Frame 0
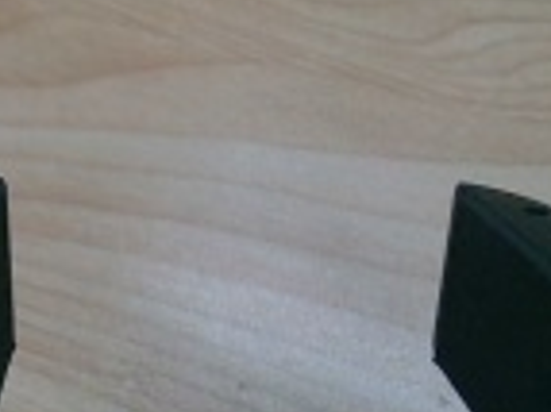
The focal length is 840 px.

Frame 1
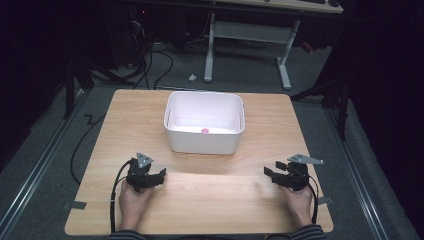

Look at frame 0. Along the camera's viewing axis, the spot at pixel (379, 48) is 187 millimetres out.
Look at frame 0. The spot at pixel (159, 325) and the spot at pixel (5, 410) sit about 32 millimetres from each other.
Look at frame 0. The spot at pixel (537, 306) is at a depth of 88 millimetres.
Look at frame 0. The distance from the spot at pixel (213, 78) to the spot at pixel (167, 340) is 64 millimetres.
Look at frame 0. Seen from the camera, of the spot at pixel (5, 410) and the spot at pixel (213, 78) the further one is the spot at pixel (213, 78).
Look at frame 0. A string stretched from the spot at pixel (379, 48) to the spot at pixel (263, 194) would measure 45 millimetres.
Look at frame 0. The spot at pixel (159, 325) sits 154 millimetres from the camera.
